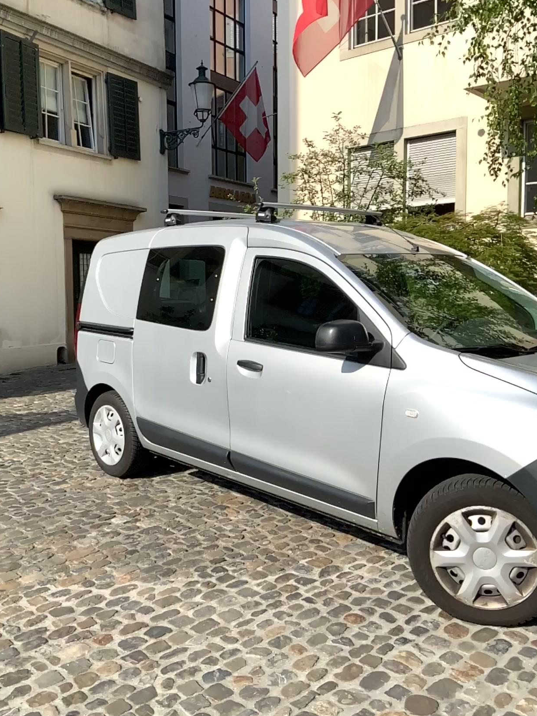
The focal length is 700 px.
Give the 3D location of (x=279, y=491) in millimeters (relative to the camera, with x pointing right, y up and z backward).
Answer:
(66, -782, -4084)

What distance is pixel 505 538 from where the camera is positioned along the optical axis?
278 cm

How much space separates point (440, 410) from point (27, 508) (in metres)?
2.62

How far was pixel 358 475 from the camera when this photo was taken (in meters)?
3.22

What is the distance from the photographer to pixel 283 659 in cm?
260

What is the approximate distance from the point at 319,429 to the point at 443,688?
4.20ft

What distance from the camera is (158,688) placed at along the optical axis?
244 centimetres

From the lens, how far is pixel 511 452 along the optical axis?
2.63 m

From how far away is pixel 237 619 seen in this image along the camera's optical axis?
9.47ft

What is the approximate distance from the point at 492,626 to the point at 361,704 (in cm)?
77

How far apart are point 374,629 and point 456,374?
3.52 ft

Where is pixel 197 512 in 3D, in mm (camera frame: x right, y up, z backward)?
(-417, -908, -4133)

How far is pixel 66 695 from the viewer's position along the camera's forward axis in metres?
2.41

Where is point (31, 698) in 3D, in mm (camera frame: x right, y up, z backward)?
(-809, -1159, -2392)

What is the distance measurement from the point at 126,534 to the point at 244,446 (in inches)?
31.4

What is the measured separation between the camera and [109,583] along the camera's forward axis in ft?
10.5

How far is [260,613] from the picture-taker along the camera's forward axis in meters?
2.94

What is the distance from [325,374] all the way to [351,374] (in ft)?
0.52
